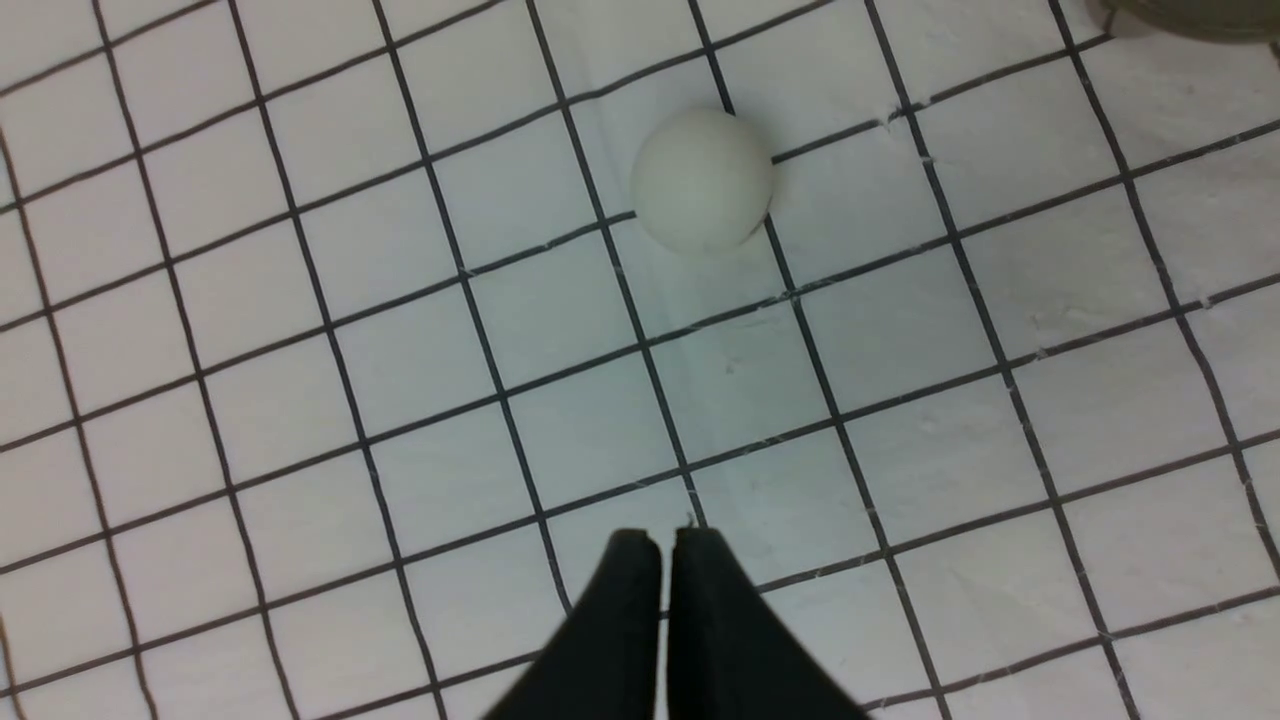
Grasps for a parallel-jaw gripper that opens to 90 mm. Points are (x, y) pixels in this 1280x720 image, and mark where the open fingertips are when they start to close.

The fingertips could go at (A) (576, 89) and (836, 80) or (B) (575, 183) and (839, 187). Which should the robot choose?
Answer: B

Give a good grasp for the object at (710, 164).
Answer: [[605, 234], [802, 147]]

